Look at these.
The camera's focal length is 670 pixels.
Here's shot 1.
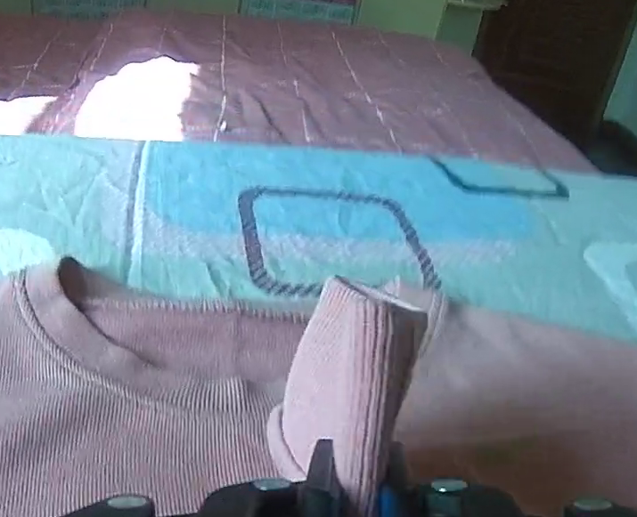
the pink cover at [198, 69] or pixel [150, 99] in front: pixel [150, 99]
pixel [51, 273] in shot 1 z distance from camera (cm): 28
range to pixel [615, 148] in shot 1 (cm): 308
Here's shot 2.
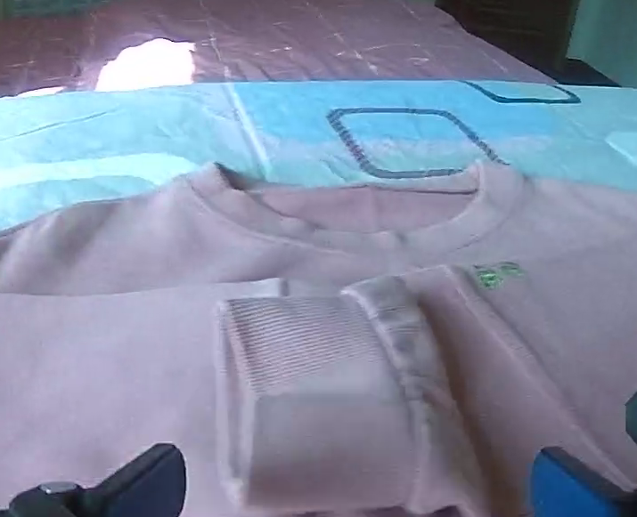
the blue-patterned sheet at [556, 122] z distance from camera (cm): 49
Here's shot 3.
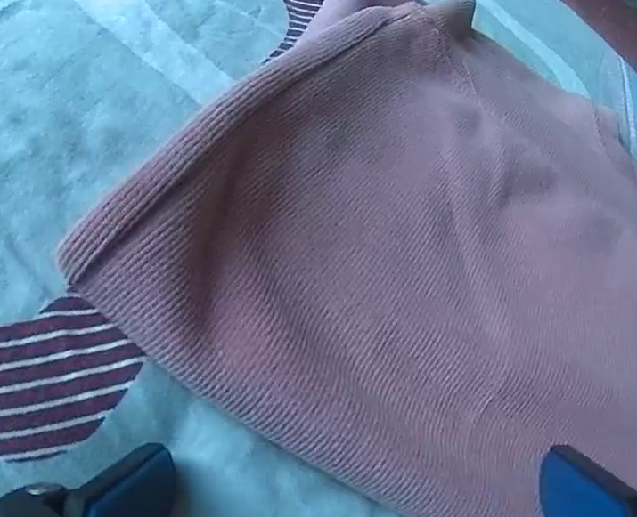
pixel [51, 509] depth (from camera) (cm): 9
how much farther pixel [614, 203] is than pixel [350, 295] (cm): 12
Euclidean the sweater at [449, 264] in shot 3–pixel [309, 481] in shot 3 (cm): 10
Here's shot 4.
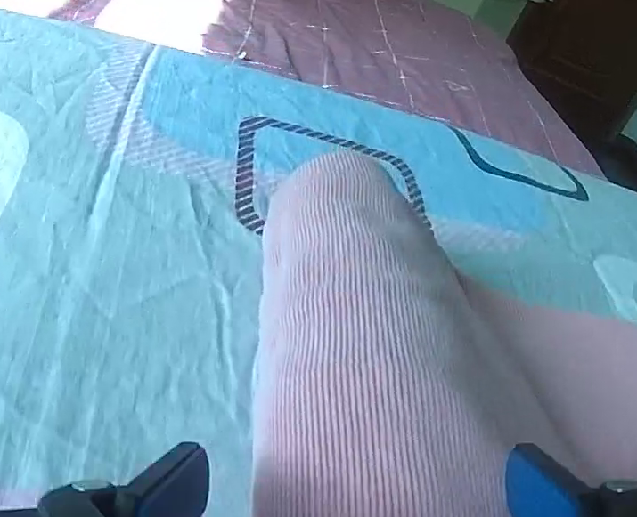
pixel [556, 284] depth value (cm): 35
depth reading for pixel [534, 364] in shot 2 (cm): 24
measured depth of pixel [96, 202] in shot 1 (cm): 36
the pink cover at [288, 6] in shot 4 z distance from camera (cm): 131
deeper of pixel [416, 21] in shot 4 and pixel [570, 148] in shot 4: pixel [416, 21] in shot 4
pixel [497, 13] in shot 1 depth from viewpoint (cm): 286
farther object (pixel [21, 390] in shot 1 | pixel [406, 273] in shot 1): pixel [406, 273] in shot 1
